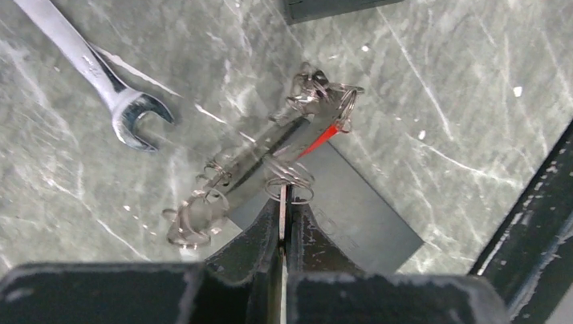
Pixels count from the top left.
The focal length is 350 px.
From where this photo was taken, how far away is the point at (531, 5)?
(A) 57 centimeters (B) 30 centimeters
B
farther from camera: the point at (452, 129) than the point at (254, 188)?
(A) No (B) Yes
B
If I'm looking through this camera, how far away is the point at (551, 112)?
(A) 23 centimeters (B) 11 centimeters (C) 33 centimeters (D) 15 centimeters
C
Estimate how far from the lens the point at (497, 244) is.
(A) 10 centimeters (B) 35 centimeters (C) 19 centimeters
B
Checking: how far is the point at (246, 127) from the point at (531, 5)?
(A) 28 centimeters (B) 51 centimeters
A
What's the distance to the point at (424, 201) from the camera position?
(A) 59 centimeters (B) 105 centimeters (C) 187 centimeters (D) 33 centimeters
D
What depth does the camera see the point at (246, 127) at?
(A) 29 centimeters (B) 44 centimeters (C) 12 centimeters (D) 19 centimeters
A
